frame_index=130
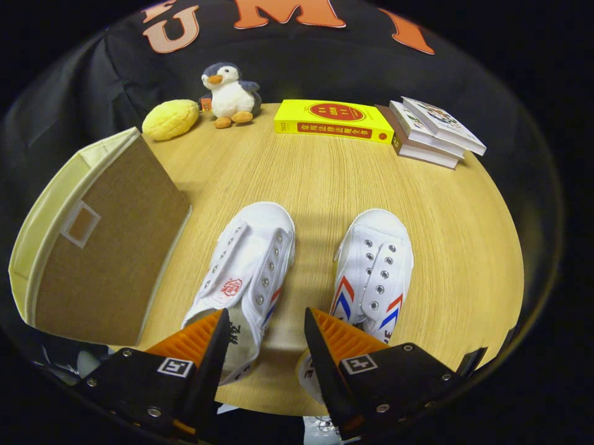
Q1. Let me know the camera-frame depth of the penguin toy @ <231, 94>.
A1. About 0.383 meters

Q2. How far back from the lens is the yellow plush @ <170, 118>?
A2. About 0.377 meters

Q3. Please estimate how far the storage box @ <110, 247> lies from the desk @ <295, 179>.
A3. About 0.283 meters

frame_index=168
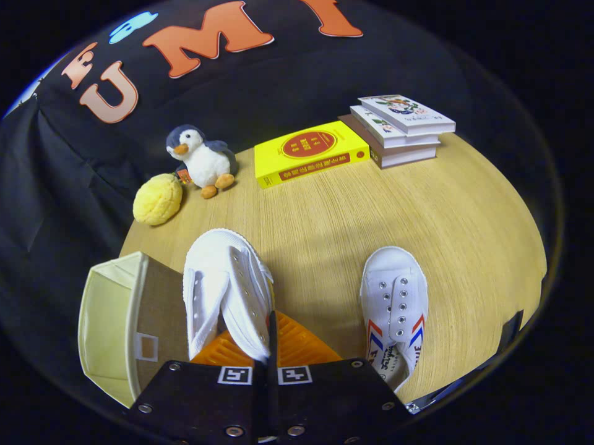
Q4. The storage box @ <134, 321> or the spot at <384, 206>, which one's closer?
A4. The storage box @ <134, 321>

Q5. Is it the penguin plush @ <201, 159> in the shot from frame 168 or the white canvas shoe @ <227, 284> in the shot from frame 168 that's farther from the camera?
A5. The penguin plush

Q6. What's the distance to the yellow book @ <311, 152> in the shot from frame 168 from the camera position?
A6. About 0.429 meters

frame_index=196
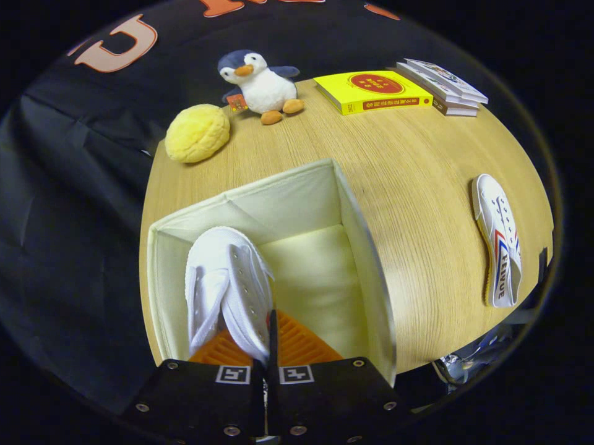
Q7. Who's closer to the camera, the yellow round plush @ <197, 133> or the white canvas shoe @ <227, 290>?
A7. The white canvas shoe

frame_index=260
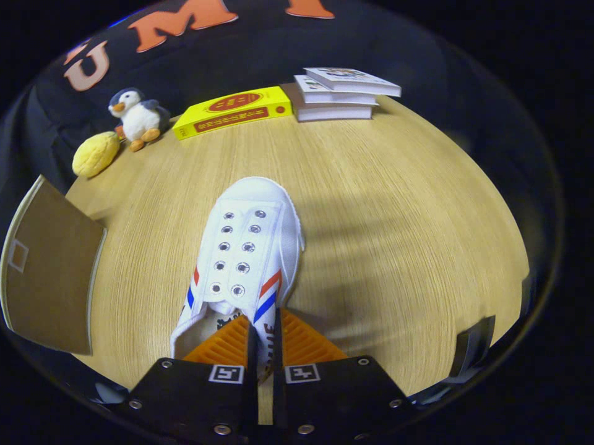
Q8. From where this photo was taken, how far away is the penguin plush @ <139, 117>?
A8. About 0.326 meters

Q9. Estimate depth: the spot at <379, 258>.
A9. About 0.188 meters

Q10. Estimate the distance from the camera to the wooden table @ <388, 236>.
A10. About 0.202 meters

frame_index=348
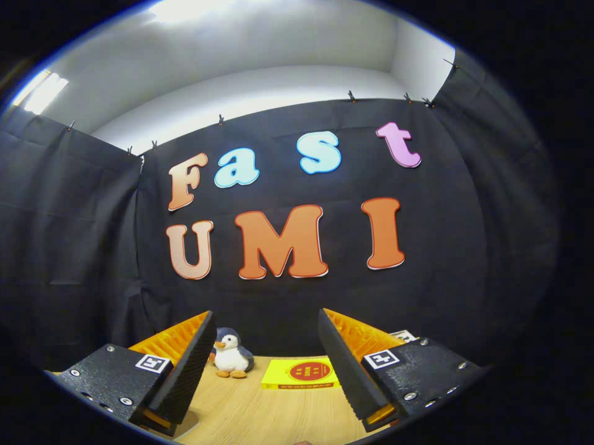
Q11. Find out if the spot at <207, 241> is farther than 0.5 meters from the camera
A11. Yes

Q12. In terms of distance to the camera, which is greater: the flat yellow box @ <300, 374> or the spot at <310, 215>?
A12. The spot at <310, 215>

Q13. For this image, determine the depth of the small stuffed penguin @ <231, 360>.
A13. About 0.462 meters

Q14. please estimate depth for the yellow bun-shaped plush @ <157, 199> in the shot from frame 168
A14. About 0.430 meters

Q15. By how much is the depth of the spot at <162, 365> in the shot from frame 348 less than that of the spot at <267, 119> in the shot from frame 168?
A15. 0.514 meters

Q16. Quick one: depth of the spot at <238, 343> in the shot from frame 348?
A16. About 0.521 meters

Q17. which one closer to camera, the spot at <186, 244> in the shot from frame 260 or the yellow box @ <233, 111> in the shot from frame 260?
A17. The spot at <186, 244> in the shot from frame 260

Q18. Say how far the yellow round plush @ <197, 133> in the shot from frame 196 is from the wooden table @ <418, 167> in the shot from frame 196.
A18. About 0.419 meters

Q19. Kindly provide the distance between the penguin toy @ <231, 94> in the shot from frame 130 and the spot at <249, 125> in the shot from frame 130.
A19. About 0.112 meters

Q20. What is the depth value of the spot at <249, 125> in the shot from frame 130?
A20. About 0.442 meters

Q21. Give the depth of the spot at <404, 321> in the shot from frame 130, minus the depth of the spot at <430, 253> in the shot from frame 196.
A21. -0.064 meters

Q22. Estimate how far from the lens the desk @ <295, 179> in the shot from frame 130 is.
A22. About 0.324 meters

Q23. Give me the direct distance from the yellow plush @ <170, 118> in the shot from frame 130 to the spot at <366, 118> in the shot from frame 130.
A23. About 0.476 meters

